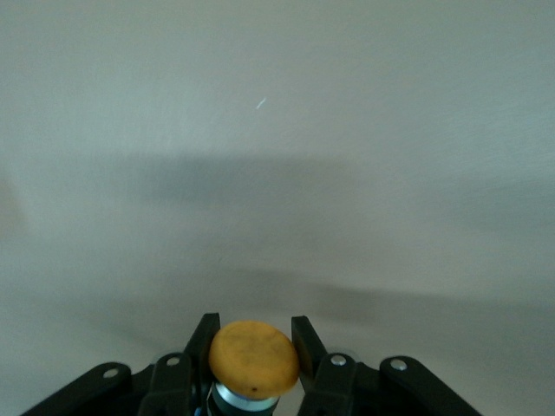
- distance the surface at (203,126) to the button at (254,359): 15.2 cm
- Euclidean the surface at (492,56)–the surface at (99,359): 34.6 cm
- shallower of the surface at (450,269) and the button at (254,359): the button at (254,359)
- straight-line distance the surface at (302,145) to the surface at (450,269): 11.6 cm
